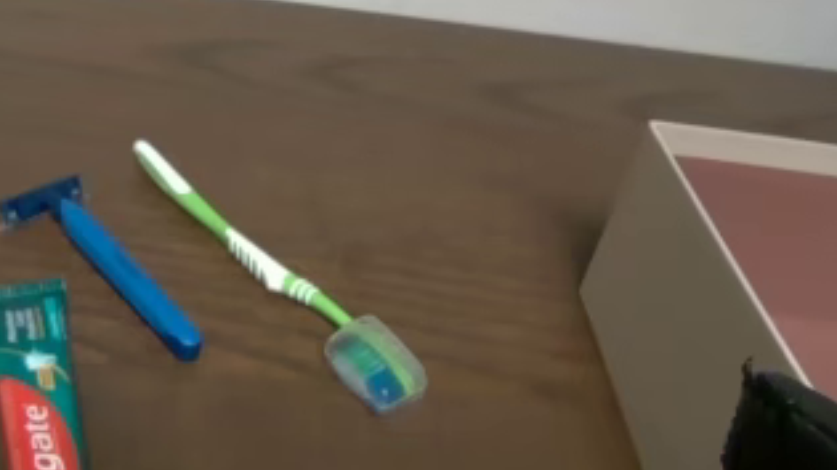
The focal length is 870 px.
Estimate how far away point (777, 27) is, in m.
0.645
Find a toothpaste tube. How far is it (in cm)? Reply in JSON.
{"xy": [19, 309], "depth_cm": 31.9}
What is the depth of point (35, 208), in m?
0.376
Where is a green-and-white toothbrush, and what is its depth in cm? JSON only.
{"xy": [375, 362], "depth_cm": 31.8}
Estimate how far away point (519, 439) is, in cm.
31.5
